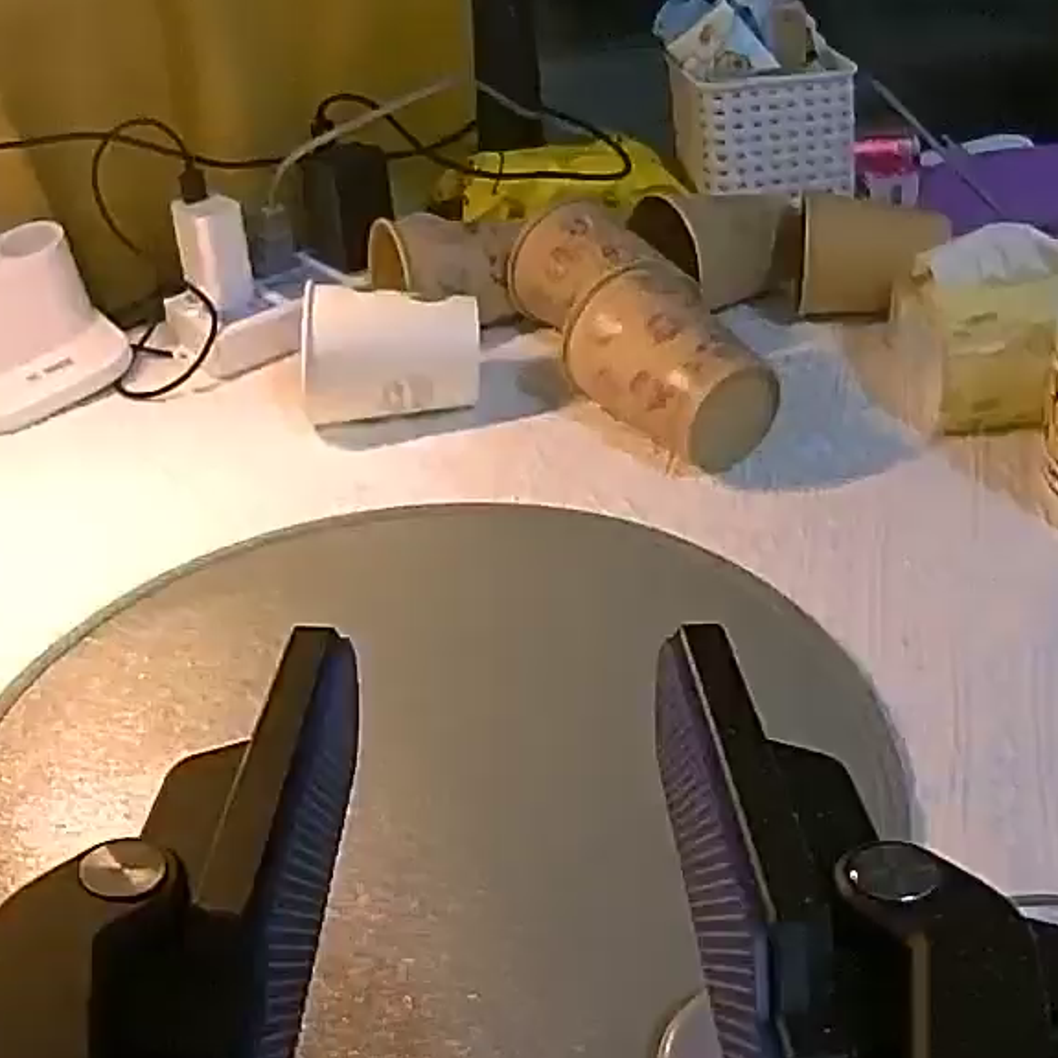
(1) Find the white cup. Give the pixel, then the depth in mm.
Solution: (389, 354), 524 millimetres
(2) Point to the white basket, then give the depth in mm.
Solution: (762, 124), 638 millimetres
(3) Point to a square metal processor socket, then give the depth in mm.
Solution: square metal processor socket not found
